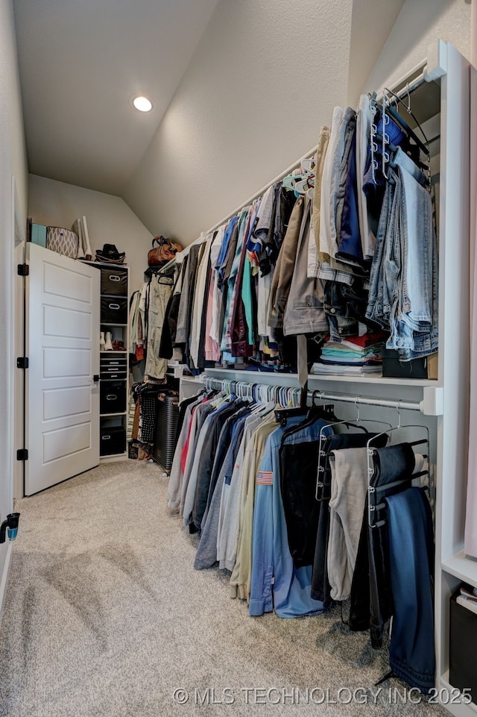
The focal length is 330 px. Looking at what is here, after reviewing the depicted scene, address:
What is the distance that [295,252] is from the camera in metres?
1.38

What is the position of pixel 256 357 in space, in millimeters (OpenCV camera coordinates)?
(95, -4, 1728)

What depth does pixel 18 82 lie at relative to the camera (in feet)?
7.15

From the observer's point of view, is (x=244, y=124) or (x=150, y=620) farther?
(x=244, y=124)

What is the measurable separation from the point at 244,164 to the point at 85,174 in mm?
2090

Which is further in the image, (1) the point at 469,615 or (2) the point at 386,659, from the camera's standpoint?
(2) the point at 386,659

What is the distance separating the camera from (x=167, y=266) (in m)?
3.33

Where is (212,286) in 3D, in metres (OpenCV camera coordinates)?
(-0.16, -0.44, 2.01)

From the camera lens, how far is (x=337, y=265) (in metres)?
1.13

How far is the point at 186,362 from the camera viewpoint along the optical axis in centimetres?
242

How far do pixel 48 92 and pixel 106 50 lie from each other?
25.2 inches

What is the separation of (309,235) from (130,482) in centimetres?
270

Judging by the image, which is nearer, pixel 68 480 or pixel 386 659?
pixel 386 659

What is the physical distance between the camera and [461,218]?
1106mm

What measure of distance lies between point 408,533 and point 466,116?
54.9 inches

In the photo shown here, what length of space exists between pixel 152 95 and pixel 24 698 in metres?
3.28

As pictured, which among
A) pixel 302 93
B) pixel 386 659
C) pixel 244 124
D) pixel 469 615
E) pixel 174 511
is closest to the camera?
pixel 469 615

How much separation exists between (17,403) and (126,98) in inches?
98.0

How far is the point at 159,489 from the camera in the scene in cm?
287

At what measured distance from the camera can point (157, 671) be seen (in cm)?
120

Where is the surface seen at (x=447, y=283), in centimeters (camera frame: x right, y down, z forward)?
(66, -24, 105)

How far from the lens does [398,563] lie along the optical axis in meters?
1.04

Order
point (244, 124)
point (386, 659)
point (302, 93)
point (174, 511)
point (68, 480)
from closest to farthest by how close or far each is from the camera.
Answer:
point (386, 659), point (302, 93), point (244, 124), point (174, 511), point (68, 480)
